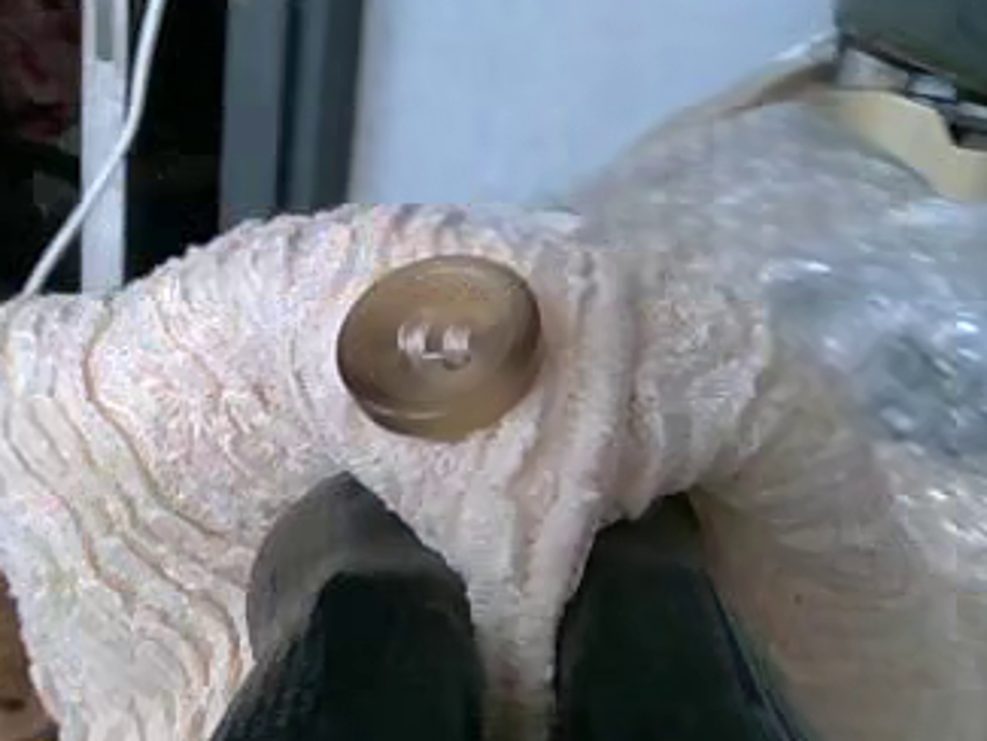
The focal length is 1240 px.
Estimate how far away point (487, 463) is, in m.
0.075
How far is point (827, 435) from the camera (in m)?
0.089
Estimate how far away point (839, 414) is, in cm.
9.0
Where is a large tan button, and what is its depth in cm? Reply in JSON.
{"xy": [444, 338], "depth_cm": 7.9}
